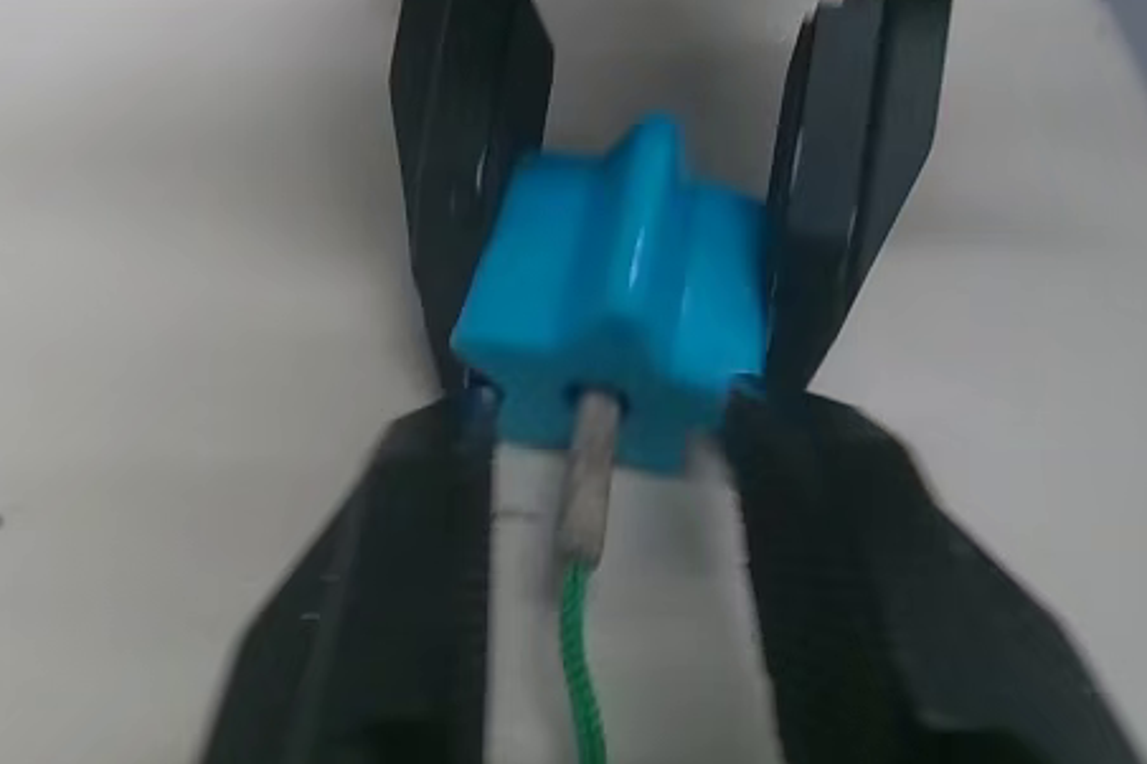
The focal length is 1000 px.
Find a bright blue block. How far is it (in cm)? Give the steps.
Position in the image: (615, 283)
Edges: (491, 241), (764, 344)
Size in the image = √((764 - 491)² + (344 - 241)²) = 292 px
Actual size ≈ 3.1 cm
Distance from the camera = focal length × actual size / size in the image = 1000 × 3.1 / 292 = 10.6 cm
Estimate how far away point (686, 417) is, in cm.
10.5
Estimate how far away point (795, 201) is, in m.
0.105
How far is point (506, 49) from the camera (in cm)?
11.6
